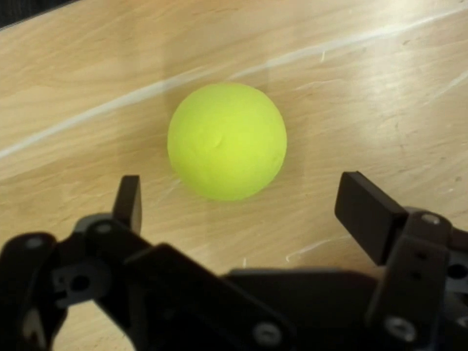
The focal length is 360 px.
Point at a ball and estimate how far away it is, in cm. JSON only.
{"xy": [226, 142], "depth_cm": 16.3}
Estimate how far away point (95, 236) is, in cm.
10.9
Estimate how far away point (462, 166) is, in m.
0.227
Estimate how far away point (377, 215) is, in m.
0.133
